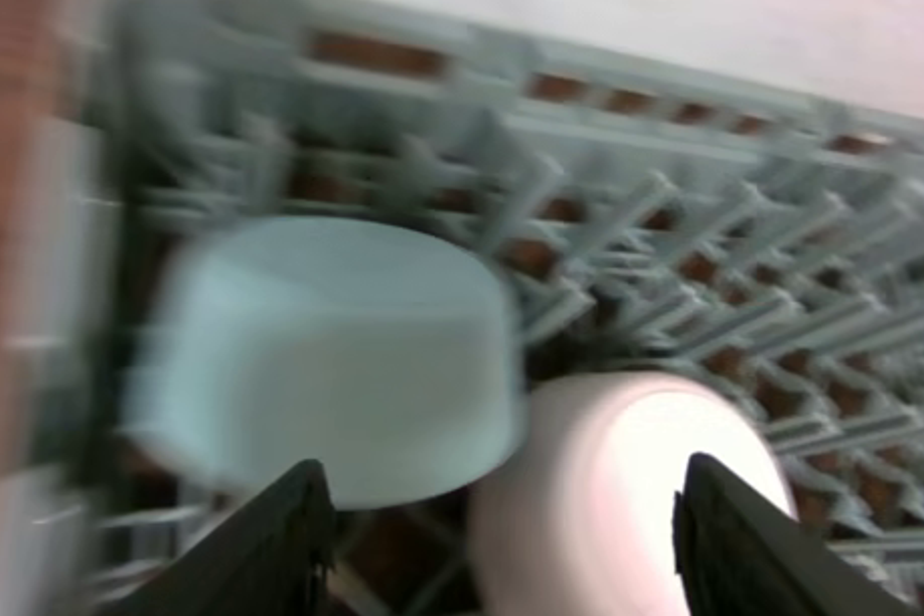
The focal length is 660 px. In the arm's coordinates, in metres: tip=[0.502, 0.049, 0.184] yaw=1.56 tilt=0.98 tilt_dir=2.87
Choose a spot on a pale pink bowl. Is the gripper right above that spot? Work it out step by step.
Pale pink bowl: at (572, 508)
Where the gripper would land: (321, 585)
Gap right in the image ≈ 0.062 m
Gap up in the image ≈ 0.019 m
Image right, in the arm's axes = (cos(yaw), sin(yaw)) = (cos(1.56), sin(1.56)) = (0.011, 1.000)
Image up, in the arm's axes = (-sin(yaw), cos(yaw)) = (-1.000, 0.011)
Move = gap right × image right + gap up × image up = 0.062 × (0.011, 1.000) + 0.019 × (-1.000, 0.011) = (-0.018, 0.062) m
Goal = tip + move = (0.502, 0.049) + (-0.018, 0.062) = (0.484, 0.111) m
Distance to move = √((-0.018)² + 0.062²) = 0.065 m
Lined up (within 0.02 m)? 0.065 ≥ 0.02, so no
